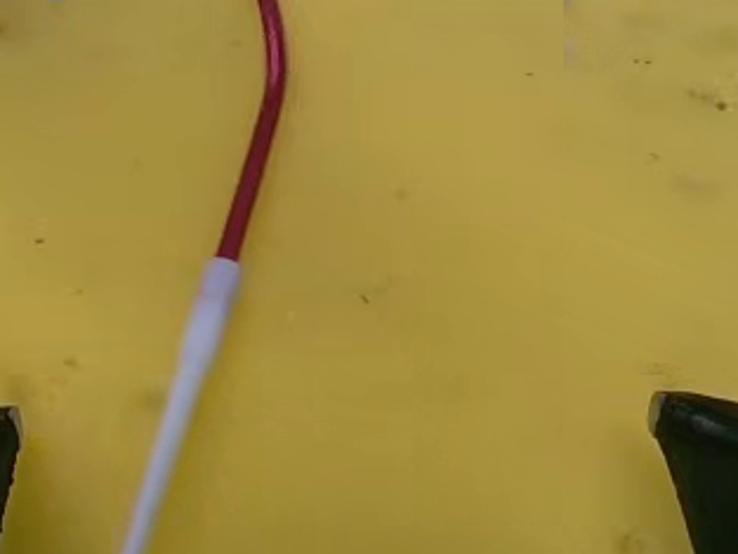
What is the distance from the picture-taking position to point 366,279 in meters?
0.12

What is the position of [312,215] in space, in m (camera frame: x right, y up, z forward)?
(-0.008, 0.008, 0.128)

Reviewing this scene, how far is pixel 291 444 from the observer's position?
0.366 feet

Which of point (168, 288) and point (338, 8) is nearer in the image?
point (168, 288)

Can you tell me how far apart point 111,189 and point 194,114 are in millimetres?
17

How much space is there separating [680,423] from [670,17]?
0.09 metres

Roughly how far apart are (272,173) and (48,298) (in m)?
0.04

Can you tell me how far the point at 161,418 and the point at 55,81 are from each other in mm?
54

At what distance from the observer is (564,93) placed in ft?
0.49

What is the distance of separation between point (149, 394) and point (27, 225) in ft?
0.10

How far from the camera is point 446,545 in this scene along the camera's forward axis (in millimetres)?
109

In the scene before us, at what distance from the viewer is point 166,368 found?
0.370 ft

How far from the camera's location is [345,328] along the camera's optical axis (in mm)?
121

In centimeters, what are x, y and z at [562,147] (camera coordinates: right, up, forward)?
(2.9, 1.9, 14.5)

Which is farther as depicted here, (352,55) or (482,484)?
(352,55)

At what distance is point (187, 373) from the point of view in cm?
11.3

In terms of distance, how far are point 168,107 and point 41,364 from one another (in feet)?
0.14

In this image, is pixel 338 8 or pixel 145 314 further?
pixel 338 8

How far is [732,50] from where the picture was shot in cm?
16.5

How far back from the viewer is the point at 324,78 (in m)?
0.14

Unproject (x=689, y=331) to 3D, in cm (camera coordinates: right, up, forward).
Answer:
(4.4, -0.8, 13.3)
